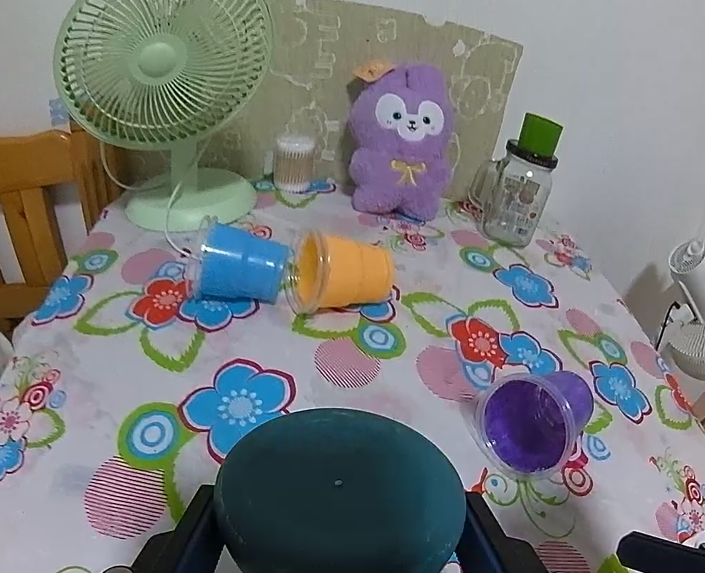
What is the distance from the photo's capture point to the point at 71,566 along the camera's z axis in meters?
0.173

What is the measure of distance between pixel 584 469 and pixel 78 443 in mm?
390

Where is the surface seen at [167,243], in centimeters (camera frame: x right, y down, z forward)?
(-21.0, -5.7, 46.3)

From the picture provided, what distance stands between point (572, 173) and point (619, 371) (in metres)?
0.414

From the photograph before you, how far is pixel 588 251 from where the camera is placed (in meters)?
0.776

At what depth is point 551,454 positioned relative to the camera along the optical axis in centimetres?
27.0

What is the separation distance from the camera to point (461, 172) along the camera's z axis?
2.195 ft

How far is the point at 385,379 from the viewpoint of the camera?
33.8 cm

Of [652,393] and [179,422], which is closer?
[179,422]

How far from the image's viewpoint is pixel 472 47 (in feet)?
1.805

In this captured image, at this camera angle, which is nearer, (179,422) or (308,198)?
(179,422)

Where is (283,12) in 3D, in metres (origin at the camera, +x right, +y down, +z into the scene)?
(-0.087, -0.385, 0.503)

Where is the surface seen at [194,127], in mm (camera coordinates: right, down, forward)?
(-160, -174, 411)

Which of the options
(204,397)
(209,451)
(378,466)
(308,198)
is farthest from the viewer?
(308,198)

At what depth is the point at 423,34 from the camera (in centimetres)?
53.7

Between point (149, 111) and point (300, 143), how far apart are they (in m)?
0.244

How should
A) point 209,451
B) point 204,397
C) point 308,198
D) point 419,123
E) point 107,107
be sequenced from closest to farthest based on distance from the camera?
point 209,451, point 204,397, point 107,107, point 419,123, point 308,198

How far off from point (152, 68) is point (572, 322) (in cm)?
51.3

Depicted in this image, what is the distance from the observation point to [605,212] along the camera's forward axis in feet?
2.381

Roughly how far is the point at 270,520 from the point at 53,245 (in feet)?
2.389

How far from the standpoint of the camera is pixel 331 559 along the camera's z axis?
0.247 ft

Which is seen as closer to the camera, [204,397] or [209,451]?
[209,451]

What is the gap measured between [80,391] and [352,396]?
0.216 meters
